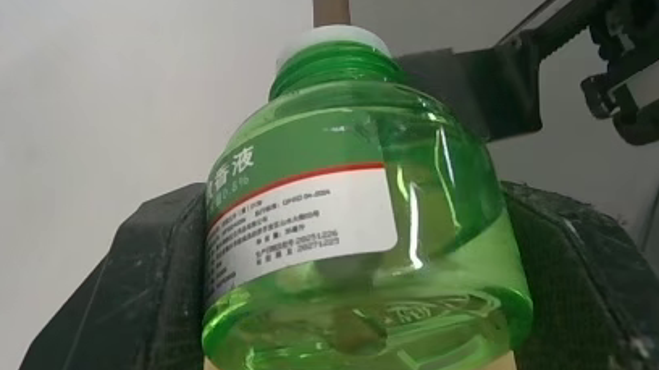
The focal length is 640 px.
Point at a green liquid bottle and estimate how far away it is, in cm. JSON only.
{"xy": [367, 270], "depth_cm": 7.0}
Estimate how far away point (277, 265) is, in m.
0.072
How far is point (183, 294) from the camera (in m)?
0.073
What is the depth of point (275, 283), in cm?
7.1
